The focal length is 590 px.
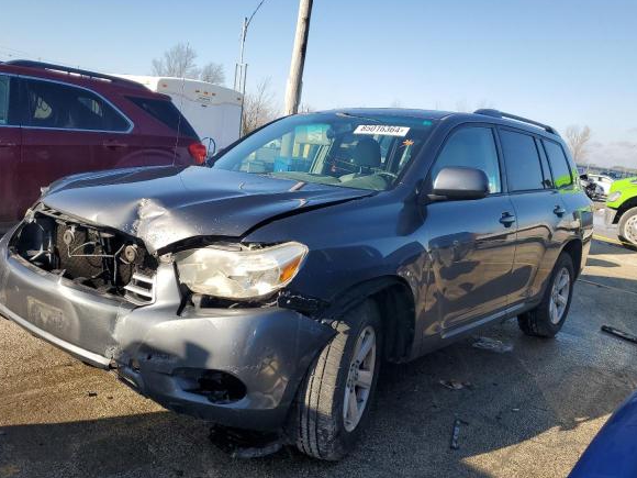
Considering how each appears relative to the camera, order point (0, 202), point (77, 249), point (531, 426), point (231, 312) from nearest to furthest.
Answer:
point (231, 312)
point (77, 249)
point (531, 426)
point (0, 202)

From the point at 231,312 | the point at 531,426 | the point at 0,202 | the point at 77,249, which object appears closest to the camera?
the point at 231,312

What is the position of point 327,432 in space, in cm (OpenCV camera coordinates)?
(4, 85, 263)

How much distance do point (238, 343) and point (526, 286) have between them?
2.90 m

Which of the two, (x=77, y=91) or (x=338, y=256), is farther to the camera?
(x=77, y=91)

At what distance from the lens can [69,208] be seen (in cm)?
283

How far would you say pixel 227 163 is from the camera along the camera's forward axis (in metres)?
3.97

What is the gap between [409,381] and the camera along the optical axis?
13.2 feet

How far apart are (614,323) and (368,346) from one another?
14.8 ft

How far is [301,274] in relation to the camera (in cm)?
246

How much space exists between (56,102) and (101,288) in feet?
11.7

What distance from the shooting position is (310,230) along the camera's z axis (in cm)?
258

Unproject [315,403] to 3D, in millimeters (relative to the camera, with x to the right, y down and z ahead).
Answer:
(-12, 713, 2576)

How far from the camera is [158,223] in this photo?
2.54 metres

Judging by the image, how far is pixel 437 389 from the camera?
156 inches

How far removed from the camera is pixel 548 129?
548 cm

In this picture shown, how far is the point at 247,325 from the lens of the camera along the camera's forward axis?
2337 millimetres

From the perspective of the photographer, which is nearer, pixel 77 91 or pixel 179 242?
pixel 179 242

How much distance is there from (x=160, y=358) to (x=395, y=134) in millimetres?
2025

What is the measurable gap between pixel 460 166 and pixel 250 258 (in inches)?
65.0

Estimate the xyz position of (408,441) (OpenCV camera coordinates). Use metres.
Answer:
(0.48, 1.08, 3.19)

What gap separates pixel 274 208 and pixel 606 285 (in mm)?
7411
